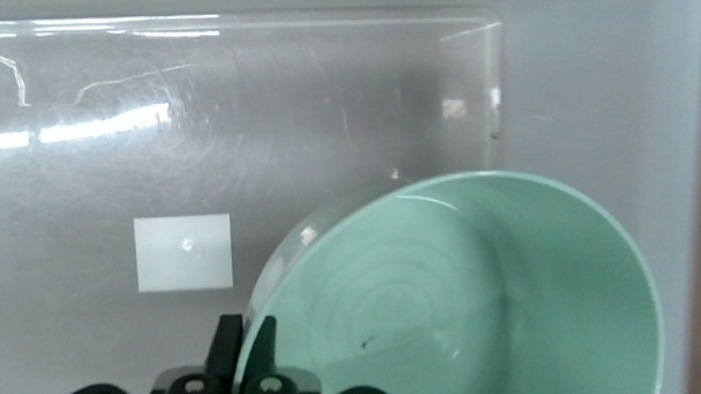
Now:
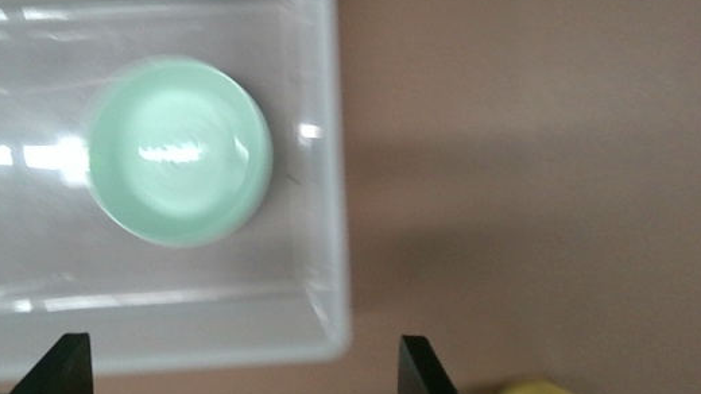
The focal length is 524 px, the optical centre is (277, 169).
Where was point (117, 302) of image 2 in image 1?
out of view
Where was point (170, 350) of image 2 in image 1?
out of view
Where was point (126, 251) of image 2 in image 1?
hidden
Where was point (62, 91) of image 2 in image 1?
[138, 148]
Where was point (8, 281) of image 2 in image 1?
out of view
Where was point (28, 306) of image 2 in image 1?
out of view
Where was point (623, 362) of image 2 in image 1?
out of view
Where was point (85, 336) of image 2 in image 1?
on the gripper
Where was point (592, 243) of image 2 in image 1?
out of view
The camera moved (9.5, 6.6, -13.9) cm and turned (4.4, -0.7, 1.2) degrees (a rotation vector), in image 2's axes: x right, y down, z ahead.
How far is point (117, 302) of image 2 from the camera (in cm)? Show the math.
Match in image 1: out of view, so can't triangulate
Depth by eye ~ 38.2 cm
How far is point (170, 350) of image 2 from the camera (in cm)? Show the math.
Match in image 1: out of view, so can't triangulate
Depth by eye ~ 29.4 cm
